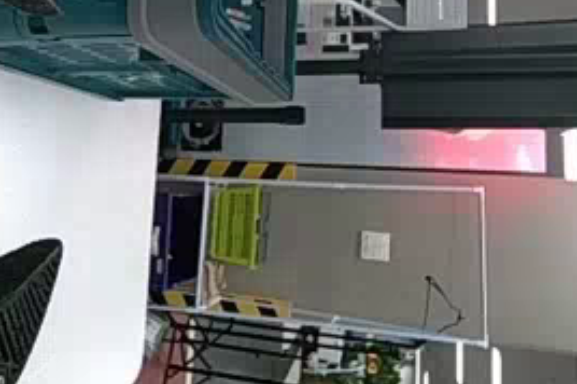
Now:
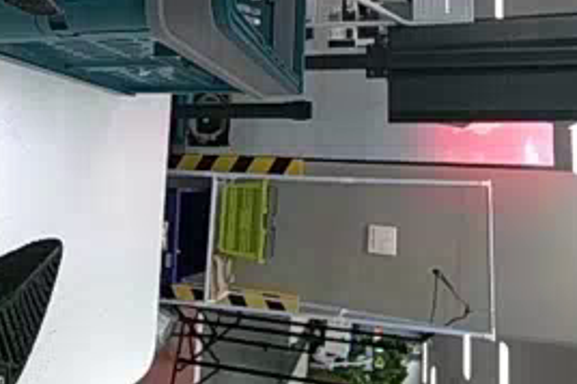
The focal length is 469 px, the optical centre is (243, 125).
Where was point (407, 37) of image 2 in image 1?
[401, 43]
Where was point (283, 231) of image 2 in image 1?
[274, 237]
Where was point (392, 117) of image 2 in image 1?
[385, 123]
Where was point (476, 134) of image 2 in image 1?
[469, 141]
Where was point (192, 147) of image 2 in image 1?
[185, 152]
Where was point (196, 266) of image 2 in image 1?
[188, 272]
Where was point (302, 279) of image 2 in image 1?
[294, 285]
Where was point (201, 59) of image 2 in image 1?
[186, 65]
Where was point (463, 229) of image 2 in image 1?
[456, 235]
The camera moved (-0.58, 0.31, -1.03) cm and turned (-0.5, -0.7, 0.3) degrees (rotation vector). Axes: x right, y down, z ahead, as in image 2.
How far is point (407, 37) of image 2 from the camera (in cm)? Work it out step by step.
Match in image 1: (401, 43)
Lens distortion: small
Corrected for the turn = (401, 43) rotated by (0.5, 0.7, -0.3) degrees = (407, 38)
Disparity in y = 38 - 37 = 1 px, too small to triangulate
Depth ≈ 151.5 cm
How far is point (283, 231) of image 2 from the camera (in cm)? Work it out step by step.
Match in image 1: (274, 237)
Lens distortion: small
Corrected for the turn = (274, 237) rotated by (0.5, 0.7, -0.3) degrees = (280, 233)
Disparity in x = 280 - 283 = -3 px, too small to triangulate
Depth ≈ 223.7 cm
